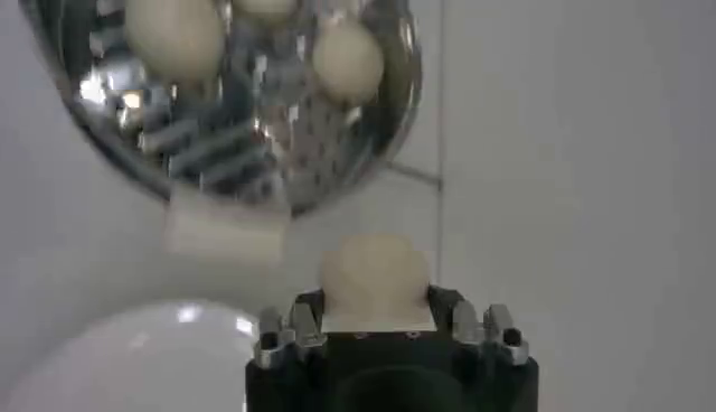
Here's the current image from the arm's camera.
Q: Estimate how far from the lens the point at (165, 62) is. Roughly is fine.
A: Approximately 28 cm
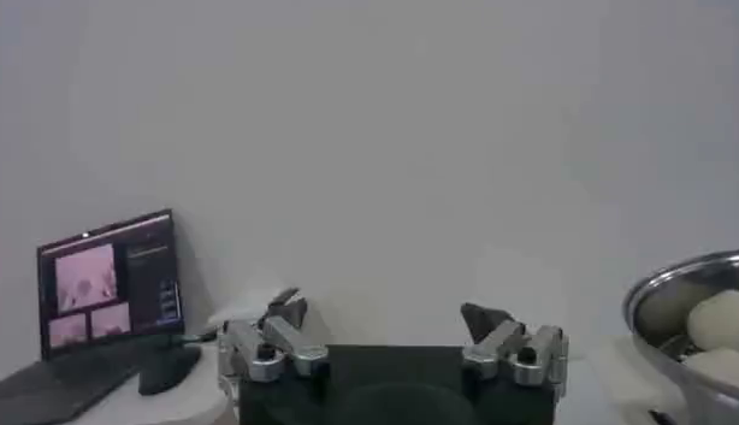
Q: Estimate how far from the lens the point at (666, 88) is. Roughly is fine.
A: Approximately 59 cm
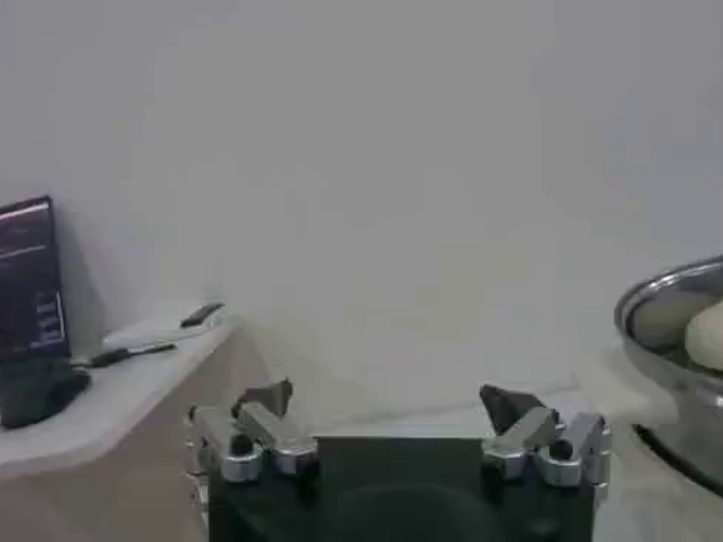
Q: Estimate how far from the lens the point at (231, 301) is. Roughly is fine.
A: Approximately 76 cm
